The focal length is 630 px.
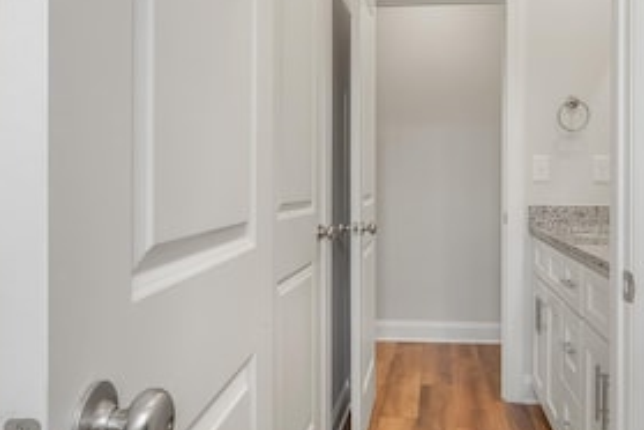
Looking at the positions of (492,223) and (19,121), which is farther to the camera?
(492,223)

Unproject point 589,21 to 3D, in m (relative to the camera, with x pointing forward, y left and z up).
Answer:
(2.98, -1.34, 0.96)

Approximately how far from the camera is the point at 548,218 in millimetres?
2963

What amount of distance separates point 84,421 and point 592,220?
2788mm

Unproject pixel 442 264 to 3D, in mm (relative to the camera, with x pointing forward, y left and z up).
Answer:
(4161, -813, -318)

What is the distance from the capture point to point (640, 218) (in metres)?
1.05

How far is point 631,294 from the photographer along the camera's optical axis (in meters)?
1.08

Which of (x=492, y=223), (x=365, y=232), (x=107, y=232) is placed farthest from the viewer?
(x=492, y=223)

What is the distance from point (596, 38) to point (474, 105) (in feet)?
3.94

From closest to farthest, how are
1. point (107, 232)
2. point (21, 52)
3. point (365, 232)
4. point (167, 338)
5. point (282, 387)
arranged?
1. point (21, 52)
2. point (107, 232)
3. point (167, 338)
4. point (282, 387)
5. point (365, 232)

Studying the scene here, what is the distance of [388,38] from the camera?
13.8 ft

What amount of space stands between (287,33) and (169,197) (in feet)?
4.09

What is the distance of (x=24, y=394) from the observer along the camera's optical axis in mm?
440

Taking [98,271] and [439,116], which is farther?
[439,116]

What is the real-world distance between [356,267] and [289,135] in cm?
75

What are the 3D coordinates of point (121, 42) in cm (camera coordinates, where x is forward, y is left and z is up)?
(52, 16, 14)

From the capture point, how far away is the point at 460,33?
4.13m

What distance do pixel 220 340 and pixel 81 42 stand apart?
41 centimetres

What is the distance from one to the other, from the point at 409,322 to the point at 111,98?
3857 millimetres

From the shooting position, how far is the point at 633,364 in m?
1.08

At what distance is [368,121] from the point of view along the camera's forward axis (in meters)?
2.55

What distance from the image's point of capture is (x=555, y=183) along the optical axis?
10.1ft

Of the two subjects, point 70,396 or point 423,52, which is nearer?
point 70,396
